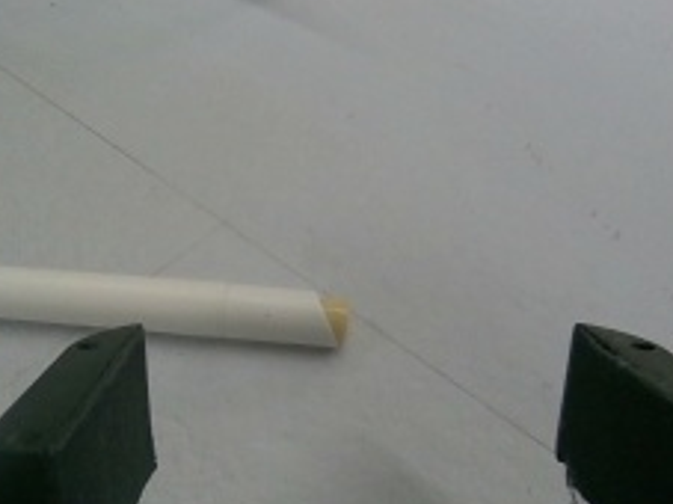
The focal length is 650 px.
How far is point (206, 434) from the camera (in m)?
0.14
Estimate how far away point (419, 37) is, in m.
0.24
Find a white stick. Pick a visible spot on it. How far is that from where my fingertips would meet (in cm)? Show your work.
Where the fingertips would meet: at (349, 368), depth ≈ 11.2 cm
White stick: at (200, 309), depth ≈ 15.0 cm
Forward = object depth − fingertip depth = 15.0 − 11.2 = 3.8 cm
Right of the fingertips ≈ -3.2 cm
Down from the fingertips ≈ -1.1 cm
Total distance = √(forward² + right² + down²) = √(3.8² + (-3.2)² + (-1.1)²) = 5.1 cm
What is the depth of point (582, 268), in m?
0.17
